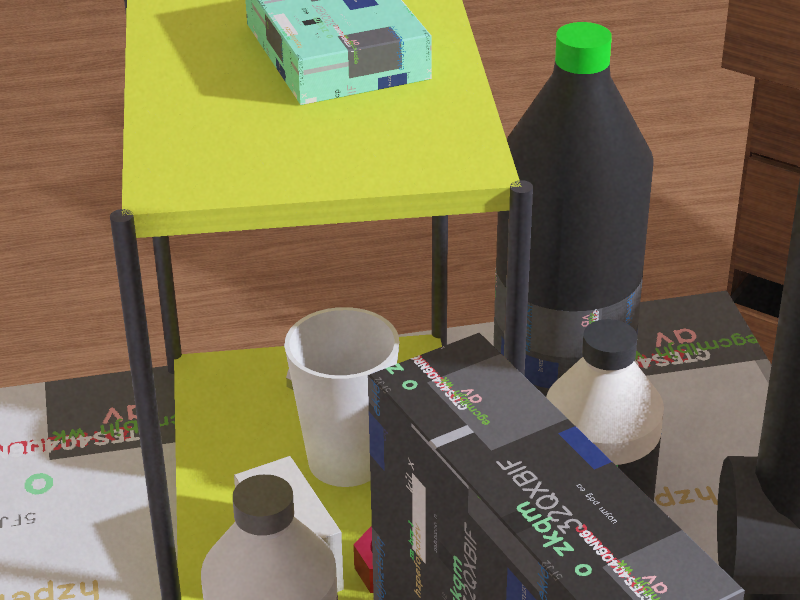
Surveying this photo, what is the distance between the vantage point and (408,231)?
9.030 ft

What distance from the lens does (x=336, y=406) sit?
1021 millimetres

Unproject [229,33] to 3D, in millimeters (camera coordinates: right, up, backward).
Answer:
(-92, 145, -919)

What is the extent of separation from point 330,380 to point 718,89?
2.235m

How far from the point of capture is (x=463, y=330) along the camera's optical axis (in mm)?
1220

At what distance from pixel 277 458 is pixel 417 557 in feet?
1.181

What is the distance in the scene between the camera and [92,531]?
3.479 ft

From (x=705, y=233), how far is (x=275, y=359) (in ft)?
5.501

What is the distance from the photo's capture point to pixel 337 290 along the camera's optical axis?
2626mm

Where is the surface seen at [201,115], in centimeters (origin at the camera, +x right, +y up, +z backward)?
(-10.0, 9.3, -85.0)

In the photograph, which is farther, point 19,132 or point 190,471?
point 19,132

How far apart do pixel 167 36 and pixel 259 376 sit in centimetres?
31.3

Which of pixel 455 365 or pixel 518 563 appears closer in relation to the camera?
pixel 518 563

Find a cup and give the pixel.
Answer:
[338, 397]

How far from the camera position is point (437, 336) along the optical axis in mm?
1191

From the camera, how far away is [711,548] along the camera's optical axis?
3.424 feet

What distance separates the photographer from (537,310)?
0.988 m
